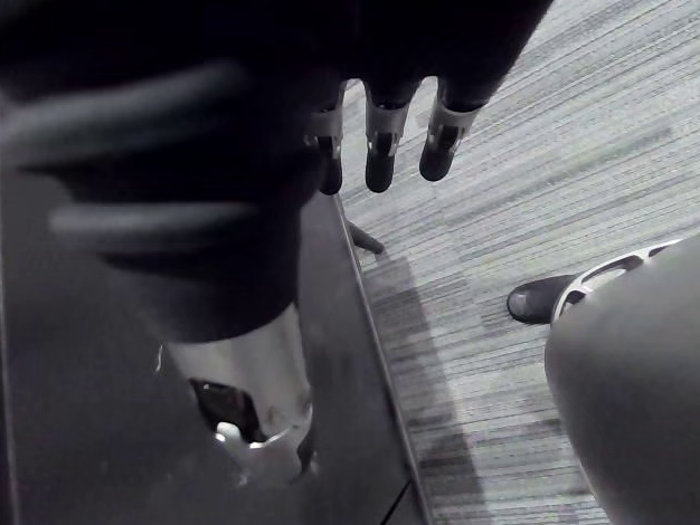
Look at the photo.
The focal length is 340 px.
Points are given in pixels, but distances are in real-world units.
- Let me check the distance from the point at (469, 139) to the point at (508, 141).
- roughly 0.069 m
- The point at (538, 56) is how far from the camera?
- roughly 0.640 m
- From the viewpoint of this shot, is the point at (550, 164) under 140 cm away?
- yes
